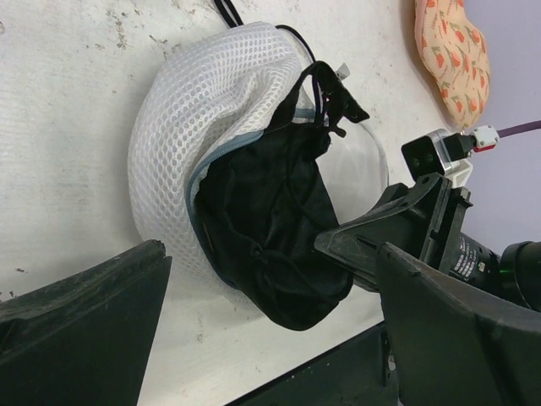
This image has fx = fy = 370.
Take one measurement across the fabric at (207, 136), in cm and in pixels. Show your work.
Actual size ≈ 15.8 cm
Endpoints: (176, 273), (233, 29)
Size in pixels = √((233 - 176)² + (273 - 29)²) = 251 px
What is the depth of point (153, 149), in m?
0.187
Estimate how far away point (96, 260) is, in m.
0.207
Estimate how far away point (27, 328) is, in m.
0.069
